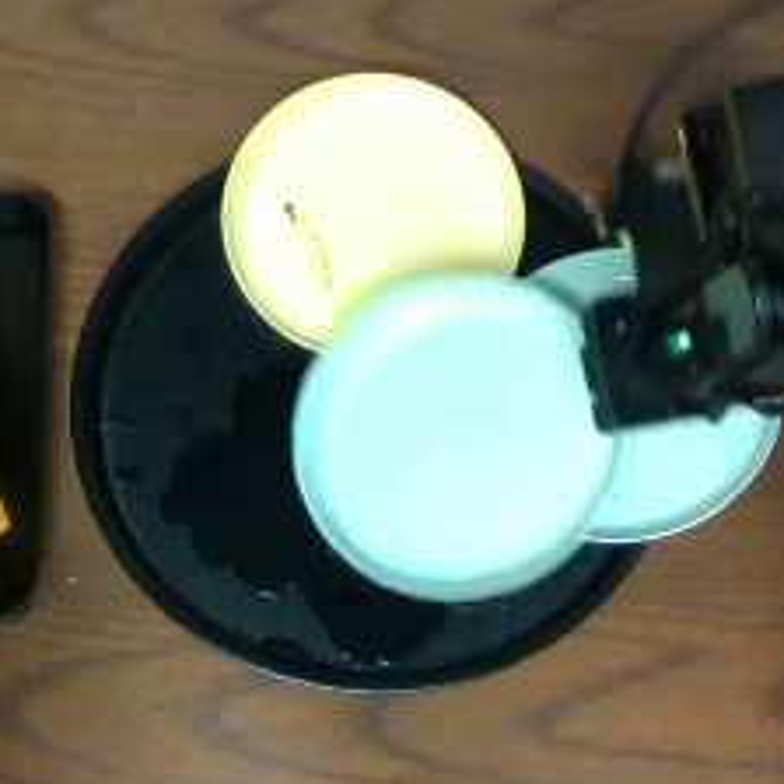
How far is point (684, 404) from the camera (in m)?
0.773
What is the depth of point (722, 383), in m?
0.731
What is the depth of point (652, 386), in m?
0.776
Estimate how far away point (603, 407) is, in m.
0.775
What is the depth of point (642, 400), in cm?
77.3
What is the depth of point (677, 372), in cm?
75.3
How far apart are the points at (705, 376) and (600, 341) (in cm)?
5.8
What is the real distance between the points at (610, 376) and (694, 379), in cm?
4.3
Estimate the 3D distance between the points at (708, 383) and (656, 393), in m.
0.040
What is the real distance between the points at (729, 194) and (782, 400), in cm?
14.4
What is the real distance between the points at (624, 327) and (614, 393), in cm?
3.4
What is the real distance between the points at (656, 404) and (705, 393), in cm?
3.0
